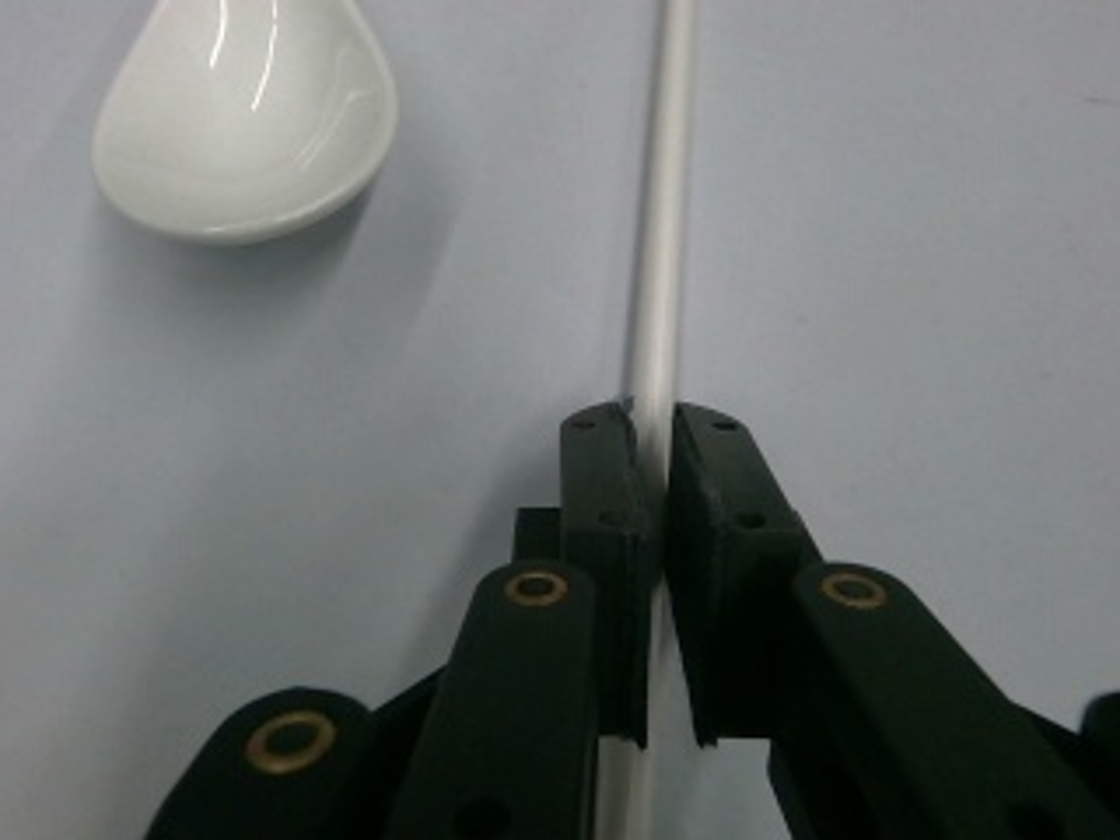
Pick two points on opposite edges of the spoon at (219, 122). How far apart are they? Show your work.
Actual size ≈ 4.2 cm
Edges: (99, 122), (393, 122)
Size in the image = 393 - 99 = 294 px
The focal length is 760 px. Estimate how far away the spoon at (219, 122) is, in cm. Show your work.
Distance from the camera = focal length * actual size / size in the image = 760 * 4.2 / 294 = 10.9 cm
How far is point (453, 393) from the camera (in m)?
0.118
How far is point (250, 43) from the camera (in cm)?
12.3
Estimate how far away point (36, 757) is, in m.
0.102
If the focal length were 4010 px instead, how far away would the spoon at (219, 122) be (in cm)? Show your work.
Distance from the camera = focal length * actual size / size in the image = 4010 * 4.2 / 294 = 57.3 cm
